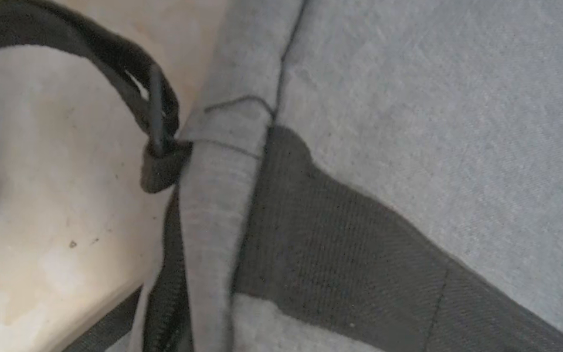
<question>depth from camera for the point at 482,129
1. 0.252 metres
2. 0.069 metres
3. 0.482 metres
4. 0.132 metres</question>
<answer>4. 0.132 metres</answer>
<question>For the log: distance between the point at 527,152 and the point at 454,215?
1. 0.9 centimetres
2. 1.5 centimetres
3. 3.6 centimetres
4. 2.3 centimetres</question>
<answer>3. 3.6 centimetres</answer>
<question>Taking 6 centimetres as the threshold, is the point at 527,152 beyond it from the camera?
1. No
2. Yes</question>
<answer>2. Yes</answer>
